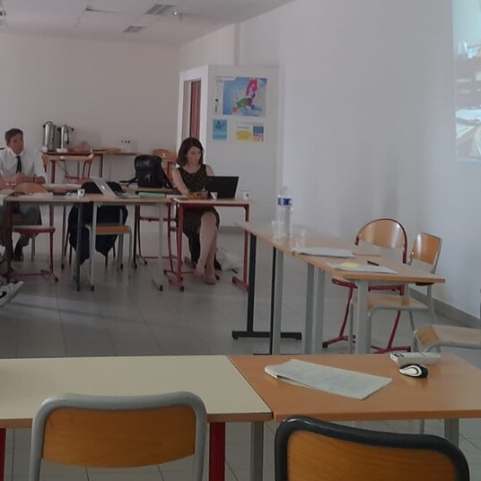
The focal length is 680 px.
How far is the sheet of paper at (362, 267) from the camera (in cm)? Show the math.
Edges: (329, 265), (394, 270)
Physical size ≈ 34.5 cm
Apparent size = √((394 - 329)² + (270 - 265)²) = 65 px
Depth = focal length · physical size / apparent size = 680 · 34.5 / 65 = 360.9 cm
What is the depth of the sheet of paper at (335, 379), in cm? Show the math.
Edges: (265, 366), (380, 389)
Physical size ≈ 34.4 cm
Apparent size = √((380 - 265)² + (389 - 366)²) = 117 px
Depth = focal length · physical size / apparent size = 680 · 34.4 / 117 = 199.9 cm
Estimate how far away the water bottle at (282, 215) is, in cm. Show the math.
Edges: (284, 186), (283, 237)
Physical size ≈ 35.3 cm
Apparent size = √((284 - 283)² + (237 - 186)²) = 51 px
Depth = focal length · physical size / apparent size = 680 · 35.3 / 51 = 470.7 cm
